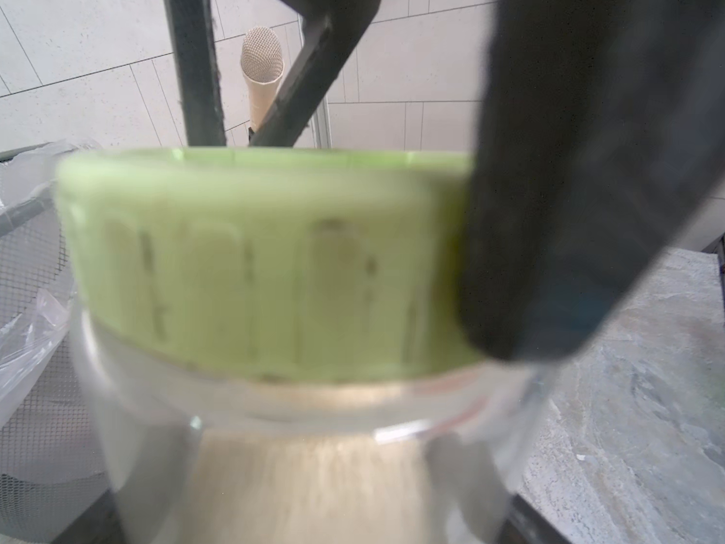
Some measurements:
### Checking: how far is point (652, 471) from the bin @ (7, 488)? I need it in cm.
55.1

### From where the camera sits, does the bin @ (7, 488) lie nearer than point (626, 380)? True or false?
True.

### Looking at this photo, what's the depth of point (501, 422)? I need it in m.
0.094

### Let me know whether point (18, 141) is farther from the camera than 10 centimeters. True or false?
True.

